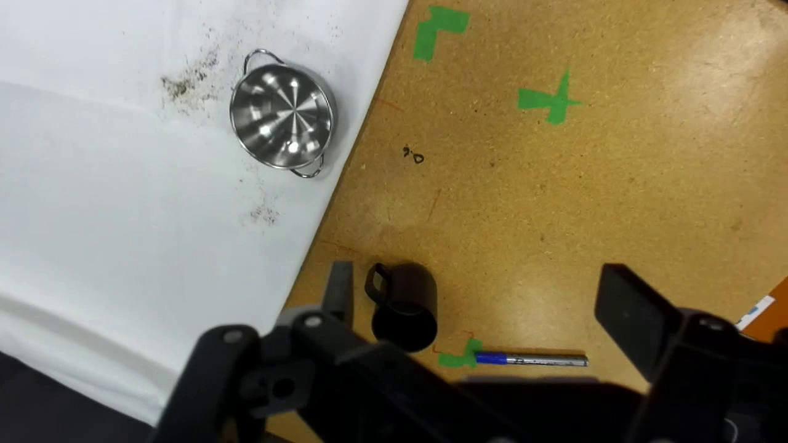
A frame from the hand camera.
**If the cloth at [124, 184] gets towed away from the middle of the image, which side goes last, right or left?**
right

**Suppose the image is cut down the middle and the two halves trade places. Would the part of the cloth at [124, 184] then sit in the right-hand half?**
yes

